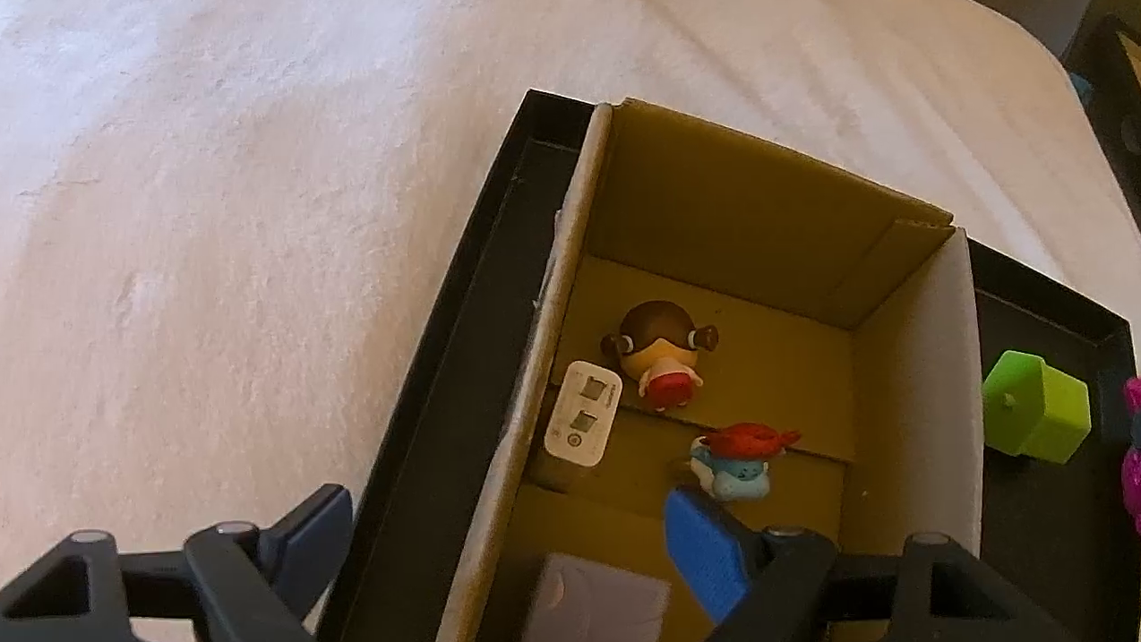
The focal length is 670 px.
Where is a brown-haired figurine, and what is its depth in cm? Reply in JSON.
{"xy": [659, 340], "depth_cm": 25.5}
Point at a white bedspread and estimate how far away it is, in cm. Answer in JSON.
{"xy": [147, 158], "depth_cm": 32.9}
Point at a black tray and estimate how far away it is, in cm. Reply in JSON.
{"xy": [1057, 530], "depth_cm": 26.3}
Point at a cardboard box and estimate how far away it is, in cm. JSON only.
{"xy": [833, 284], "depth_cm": 27.2}
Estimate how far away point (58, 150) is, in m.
0.332
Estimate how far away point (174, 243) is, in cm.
30.2
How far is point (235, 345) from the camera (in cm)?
27.8
